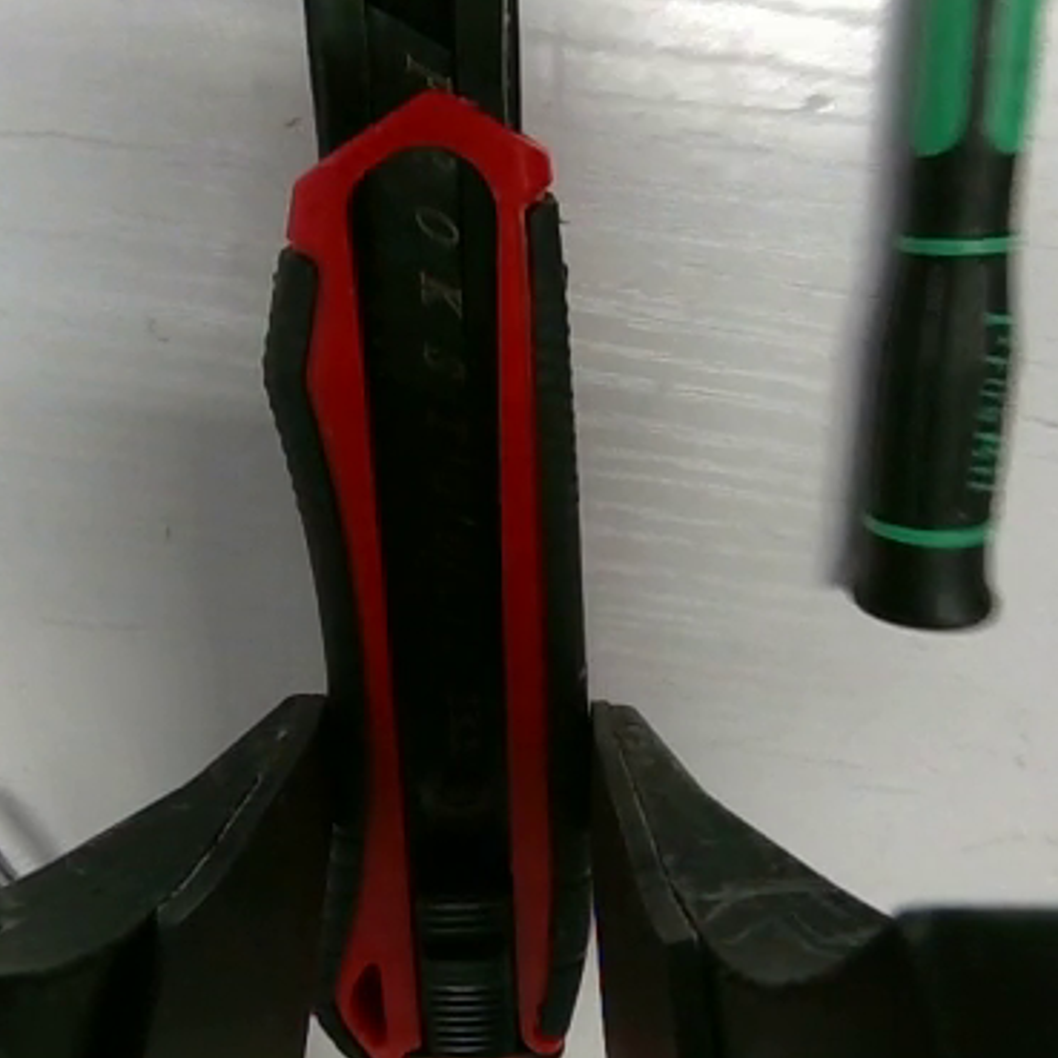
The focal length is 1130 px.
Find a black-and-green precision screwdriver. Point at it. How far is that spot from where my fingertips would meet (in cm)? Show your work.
Where the fingertips would meet: pixel (462, 731), depth ≈ 14.9 cm
Black-and-green precision screwdriver: pixel (941, 362), depth ≈ 13.4 cm
Forward = object depth - fingertip depth = 13.4 - 14.9 = -1.5 cm
Right of the fingertips ≈ 5.8 cm
Down from the fingertips ≈ -4.6 cm
Straight-line distance = √(forward² + right² + down²) = √((-1.5)² + 5.8² + (-4.6)²) = 7.6 cm
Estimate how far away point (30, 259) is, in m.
0.136
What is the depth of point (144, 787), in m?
0.172
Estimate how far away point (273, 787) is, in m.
0.110
